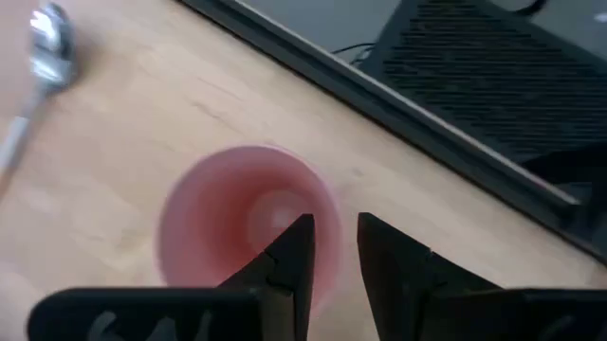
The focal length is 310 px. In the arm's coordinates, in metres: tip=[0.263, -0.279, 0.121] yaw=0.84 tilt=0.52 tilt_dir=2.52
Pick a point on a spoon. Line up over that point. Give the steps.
Spoon: at (51, 57)
Going straight down, the gripper lands at: (328, 222)
Error right in the picture ≈ -0.217 m
Error up in the picture ≈ 0.127 m
Picture right, in the arm's axes = (cos(yaw), sin(yaw)) = (cos(0.84), sin(0.84)) = (0.667, 0.745)
Picture up, in the arm's axes = (-sin(yaw), cos(yaw)) = (-0.745, 0.667)
Move = error right · picture right + error up · picture up = -0.217 · (0.667, 0.745) + 0.127 · (-0.745, 0.667) = (-0.239, -0.077) m
Target = tip + move = (0.263, -0.279) + (-0.239, -0.077) = (0.024, -0.356) m
Distance to move = √((-0.239)² + (-0.077)²) = 0.251 m
Lined up before the move (within 0.02 m)? 0.251 ≥ 0.02, so no
